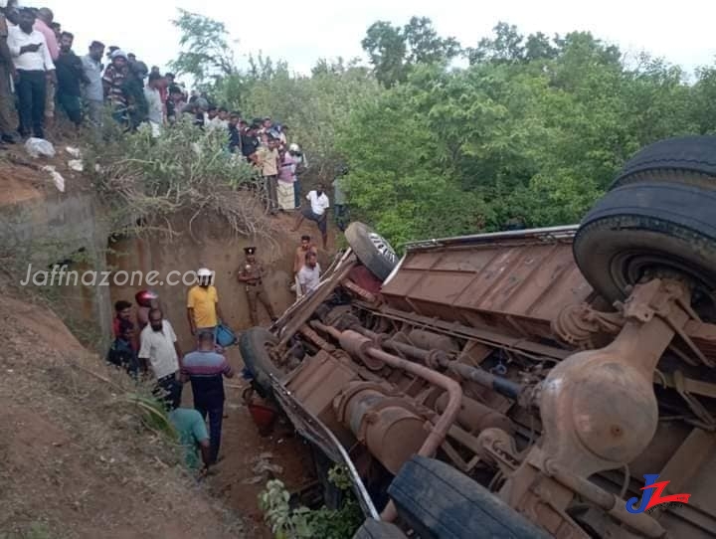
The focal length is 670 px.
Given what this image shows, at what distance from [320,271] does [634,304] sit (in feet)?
28.9

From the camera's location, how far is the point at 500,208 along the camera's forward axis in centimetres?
1312

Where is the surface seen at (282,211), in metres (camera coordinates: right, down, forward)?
(-1.44, -1.12, 12.91)

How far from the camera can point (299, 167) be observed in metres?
14.7

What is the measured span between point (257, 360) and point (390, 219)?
5.82 meters

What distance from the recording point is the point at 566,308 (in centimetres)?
296

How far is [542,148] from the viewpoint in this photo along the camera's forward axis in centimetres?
1331

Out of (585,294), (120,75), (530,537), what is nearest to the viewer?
(530,537)

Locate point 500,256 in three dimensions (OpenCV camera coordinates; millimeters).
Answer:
(1059, -100, 4988)

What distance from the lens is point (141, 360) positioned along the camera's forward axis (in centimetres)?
696

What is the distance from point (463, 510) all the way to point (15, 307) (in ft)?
15.7

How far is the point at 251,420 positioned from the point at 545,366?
5.04 m

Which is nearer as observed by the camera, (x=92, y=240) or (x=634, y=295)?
(x=634, y=295)

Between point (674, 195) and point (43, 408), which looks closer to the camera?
point (674, 195)

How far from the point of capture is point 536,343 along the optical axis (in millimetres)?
4039

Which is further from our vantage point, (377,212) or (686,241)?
(377,212)

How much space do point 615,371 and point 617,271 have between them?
2.11 feet

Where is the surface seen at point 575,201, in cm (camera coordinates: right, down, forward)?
(402, -126, 1243)

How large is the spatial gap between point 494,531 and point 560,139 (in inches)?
462

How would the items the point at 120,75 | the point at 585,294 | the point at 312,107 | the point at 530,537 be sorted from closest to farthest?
the point at 530,537
the point at 585,294
the point at 120,75
the point at 312,107

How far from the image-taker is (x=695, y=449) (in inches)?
113

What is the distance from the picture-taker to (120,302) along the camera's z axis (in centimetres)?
750

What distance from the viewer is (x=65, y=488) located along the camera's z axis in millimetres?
3553
